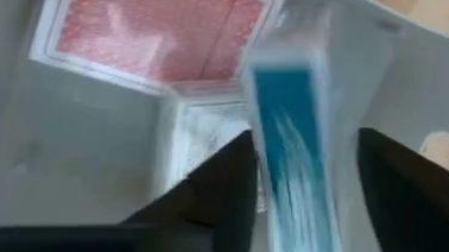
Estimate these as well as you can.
Q: If this photo were rotated 180 degrees, which would then sit nearer the bottom edge, the red-backed card at (155, 12) or the blue-backed card at (297, 170)?
A: the red-backed card
Q: To pan the camera from the red-backed card at (155, 12) toward the blue-backed card at (297, 170), which way should it not turn, right or left?
A: left
Q: To push the red-backed card at (155, 12) off the farther of the photo's left and right edges, which side of it do I poke, left or right?
A: left
Q: Dragging both straight at the camera, does the red-backed card at (155, 12) reach it after the blue-backed card at (297, 170)?
A: yes
Q: If fog creeps into the image from the bottom edge, which of the red-backed card at (155, 12) or the blue-backed card at (297, 170) is swallowed first?
A: the blue-backed card
Q: Using a depth slice that isolates whichever of the red-backed card at (155, 12) and the blue-backed card at (297, 170) is nearer, would the slice contain the blue-backed card at (297, 170)?
A: yes
